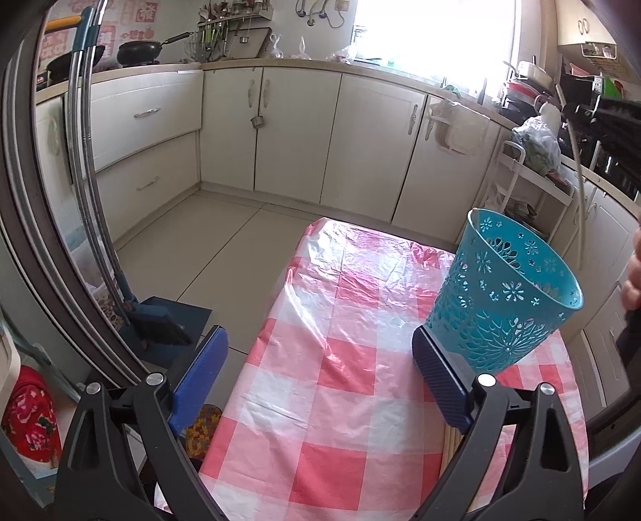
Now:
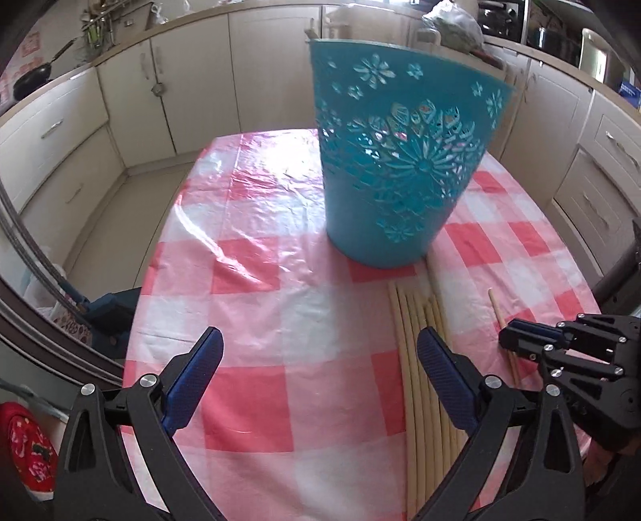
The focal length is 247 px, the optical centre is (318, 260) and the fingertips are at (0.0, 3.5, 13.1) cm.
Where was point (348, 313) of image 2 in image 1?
[416, 422]
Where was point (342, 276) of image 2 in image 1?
[417, 394]
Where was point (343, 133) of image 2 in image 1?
[471, 313]
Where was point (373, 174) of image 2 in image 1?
[476, 344]
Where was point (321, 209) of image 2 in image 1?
[410, 332]
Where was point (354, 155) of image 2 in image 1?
[470, 329]
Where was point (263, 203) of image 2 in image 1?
[366, 312]
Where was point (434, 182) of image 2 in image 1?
[509, 357]
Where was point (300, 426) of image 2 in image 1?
[367, 494]
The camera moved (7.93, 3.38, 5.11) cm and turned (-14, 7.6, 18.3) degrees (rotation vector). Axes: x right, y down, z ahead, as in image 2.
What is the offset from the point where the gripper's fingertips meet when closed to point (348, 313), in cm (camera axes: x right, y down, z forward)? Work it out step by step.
In image 1: (416, 422)
Lens distortion: too large to triangulate
Estimated depth ≈ 17.0 cm
Right of the camera = (x − centre x) × depth / focal length = (348 − 318) × 17.0 / 247 = 2.1 cm
Down from the camera = (y − centre y) × depth / focal length = (313 − 260) × 17.0 / 247 = 3.6 cm
From the fingertips = (right, down, depth) − fingertips = (2.1, 3.6, 17.0) − (0.0, 3.5, 13.1) = (2.1, 0.1, 3.9) cm
Would closing now pinch that exact spot? no
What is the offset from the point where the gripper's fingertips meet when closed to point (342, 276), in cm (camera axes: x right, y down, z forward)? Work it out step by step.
In image 1: (417, 394)
Lens distortion: too large to triangulate
Estimated depth ≈ 19.0 cm
Right of the camera = (x − centre x) × depth / focal length = (342 − 318) × 19.0 / 247 = 1.8 cm
Down from the camera = (y − centre y) × depth / focal length = (276 − 260) × 19.0 / 247 = 1.2 cm
From the fingertips = (right, down, depth) − fingertips = (1.8, 1.2, 19.0) − (0.0, 3.5, 13.1) = (1.8, -2.3, 5.9) cm
Would closing now pinch that exact spot? no
